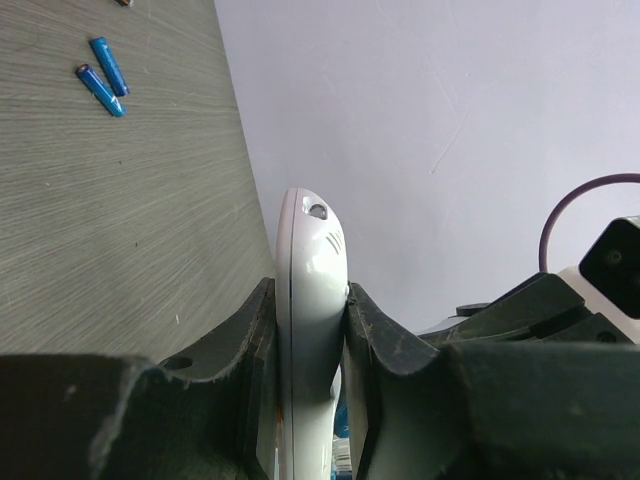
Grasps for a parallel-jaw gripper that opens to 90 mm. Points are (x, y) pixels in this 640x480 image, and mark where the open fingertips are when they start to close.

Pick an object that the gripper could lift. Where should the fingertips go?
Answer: [[59, 43], [130, 134]]

